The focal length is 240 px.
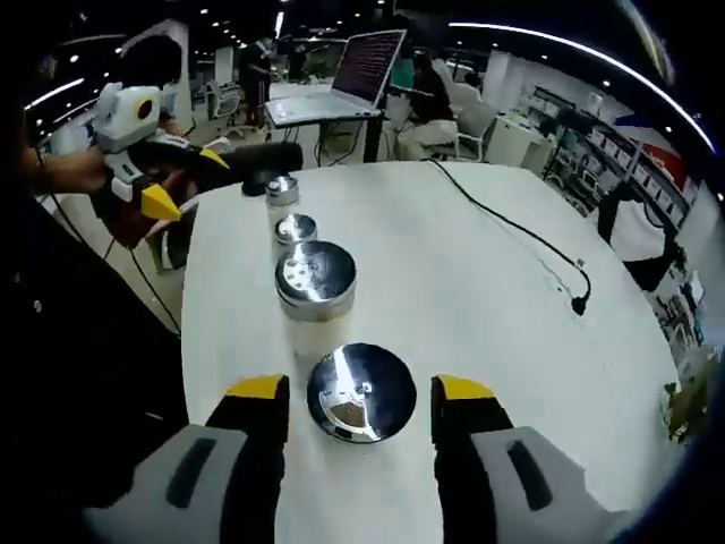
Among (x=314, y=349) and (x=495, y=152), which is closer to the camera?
(x=314, y=349)

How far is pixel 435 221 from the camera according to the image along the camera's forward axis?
1.354 ft

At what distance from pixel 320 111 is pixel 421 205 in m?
0.350

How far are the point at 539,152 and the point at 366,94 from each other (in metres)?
3.662

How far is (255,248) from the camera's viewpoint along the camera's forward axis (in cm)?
33.0

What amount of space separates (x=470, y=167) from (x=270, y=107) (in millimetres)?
643

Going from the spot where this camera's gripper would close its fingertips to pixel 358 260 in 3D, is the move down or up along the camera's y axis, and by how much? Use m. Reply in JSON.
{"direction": "up", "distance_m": 0.072}

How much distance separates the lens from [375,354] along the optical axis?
11.7 cm

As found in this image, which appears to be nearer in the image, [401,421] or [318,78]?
[401,421]

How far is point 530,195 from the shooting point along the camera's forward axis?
593 mm

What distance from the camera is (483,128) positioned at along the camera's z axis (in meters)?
1.638

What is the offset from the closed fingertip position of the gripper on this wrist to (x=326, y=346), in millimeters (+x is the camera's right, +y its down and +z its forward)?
(-38, 6, 60)

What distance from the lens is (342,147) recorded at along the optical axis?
7.315 feet

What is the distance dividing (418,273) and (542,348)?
0.220 meters

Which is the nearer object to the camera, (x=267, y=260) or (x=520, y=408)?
(x=520, y=408)

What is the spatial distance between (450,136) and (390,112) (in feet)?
1.733

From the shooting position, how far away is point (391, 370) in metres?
0.111

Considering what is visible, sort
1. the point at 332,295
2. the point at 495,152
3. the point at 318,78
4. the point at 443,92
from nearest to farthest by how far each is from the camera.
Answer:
the point at 332,295 → the point at 443,92 → the point at 318,78 → the point at 495,152

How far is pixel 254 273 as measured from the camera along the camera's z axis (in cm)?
29.9

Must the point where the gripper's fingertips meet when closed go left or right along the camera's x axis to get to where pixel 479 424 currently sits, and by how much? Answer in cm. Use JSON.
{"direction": "right", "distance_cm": 2.9}

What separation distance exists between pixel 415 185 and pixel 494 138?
302.4cm

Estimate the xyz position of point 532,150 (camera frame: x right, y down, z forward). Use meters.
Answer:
(2.589, -1.818, 2.519)

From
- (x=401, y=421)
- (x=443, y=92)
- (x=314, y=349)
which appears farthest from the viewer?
(x=443, y=92)

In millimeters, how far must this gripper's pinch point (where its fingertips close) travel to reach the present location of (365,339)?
129

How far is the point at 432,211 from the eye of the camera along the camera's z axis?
435 mm

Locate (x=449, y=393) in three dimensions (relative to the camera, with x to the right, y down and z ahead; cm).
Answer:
(3.6, 4.9, 8.2)

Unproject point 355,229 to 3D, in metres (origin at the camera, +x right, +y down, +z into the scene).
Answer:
(-0.007, -0.067, 0.376)
